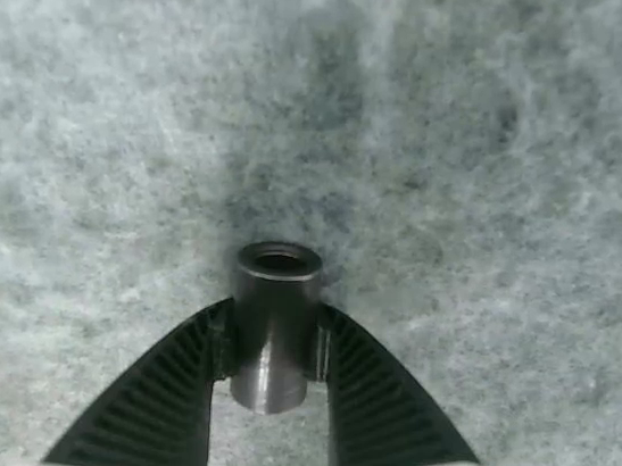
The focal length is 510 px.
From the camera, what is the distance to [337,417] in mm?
92

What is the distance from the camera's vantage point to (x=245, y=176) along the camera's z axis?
4.42 inches

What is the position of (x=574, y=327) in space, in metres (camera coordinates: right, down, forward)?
(0.065, 0.023, 0.128)

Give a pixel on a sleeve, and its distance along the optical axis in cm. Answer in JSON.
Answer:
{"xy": [275, 291], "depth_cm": 10.5}

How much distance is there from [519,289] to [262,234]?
0.205ft

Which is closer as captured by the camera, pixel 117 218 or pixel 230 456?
pixel 117 218

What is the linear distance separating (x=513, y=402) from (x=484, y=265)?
0.04m

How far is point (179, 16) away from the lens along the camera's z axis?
99mm

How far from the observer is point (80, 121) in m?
0.11

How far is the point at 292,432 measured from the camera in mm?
145

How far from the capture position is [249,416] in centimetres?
14.4

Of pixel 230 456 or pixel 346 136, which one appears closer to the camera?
pixel 346 136

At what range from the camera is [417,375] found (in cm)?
13.5

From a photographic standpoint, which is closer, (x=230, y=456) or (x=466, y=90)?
(x=466, y=90)

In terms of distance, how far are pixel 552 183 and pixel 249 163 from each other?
0.07 m

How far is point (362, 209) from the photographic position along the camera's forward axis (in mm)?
115

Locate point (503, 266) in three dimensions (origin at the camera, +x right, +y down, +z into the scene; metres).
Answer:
(0.045, 0.008, 0.120)
